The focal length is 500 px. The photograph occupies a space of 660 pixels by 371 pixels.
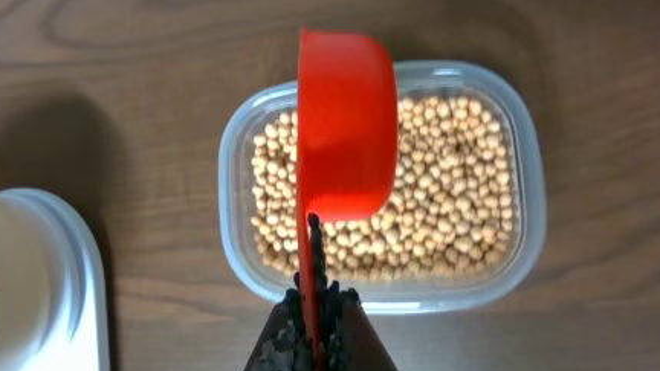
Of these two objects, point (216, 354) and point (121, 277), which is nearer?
point (216, 354)

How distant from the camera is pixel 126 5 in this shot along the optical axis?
0.373m

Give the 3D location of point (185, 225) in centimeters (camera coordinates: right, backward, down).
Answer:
(-10.4, -35.2, 2.8)

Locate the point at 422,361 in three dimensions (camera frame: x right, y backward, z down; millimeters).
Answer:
(55, -305, 105)

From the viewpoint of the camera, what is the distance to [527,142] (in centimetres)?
22.7

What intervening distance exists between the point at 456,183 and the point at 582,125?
9.5cm

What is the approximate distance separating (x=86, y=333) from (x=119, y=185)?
0.356ft

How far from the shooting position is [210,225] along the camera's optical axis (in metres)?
0.347

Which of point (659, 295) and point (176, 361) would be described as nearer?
point (659, 295)

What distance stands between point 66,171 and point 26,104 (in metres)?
0.074

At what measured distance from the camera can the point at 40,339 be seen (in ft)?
1.046

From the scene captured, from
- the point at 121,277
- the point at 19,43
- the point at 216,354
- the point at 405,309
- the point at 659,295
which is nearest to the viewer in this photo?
the point at 405,309

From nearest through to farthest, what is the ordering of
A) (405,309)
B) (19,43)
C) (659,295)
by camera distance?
(405,309), (659,295), (19,43)

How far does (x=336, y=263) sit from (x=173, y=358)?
16.9cm

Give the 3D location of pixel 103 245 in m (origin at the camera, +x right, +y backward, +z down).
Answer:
(-0.174, -0.372, 0.046)

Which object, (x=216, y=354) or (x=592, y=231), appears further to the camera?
(x=216, y=354)

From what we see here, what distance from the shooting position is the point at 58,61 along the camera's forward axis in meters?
0.391

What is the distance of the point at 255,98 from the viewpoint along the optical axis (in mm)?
260

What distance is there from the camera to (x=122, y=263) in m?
0.366

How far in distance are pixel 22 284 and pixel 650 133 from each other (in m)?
0.372

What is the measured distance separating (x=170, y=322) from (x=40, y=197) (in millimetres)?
137

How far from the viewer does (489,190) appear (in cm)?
24.3

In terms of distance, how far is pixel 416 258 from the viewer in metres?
0.251
